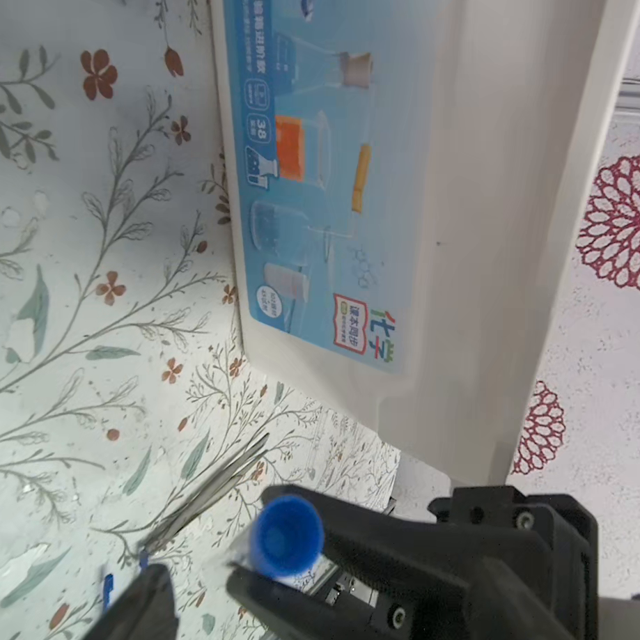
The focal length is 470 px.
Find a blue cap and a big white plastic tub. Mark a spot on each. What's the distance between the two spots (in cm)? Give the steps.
Blue cap: pixel (283, 540), depth ≈ 11.0 cm
Big white plastic tub: pixel (422, 35), depth ≈ 16.3 cm
Difference in the image plane ≈ 14.8 cm
Depth difference = 16.3 − 11.0 = 5.3 cm
Straight-line distance = √(difference in the image plane² + depth difference²) = √(14.8² + 5.3²) = 15.7 cm
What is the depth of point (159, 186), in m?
0.22
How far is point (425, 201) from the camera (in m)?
0.19
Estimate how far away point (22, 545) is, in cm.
19.9
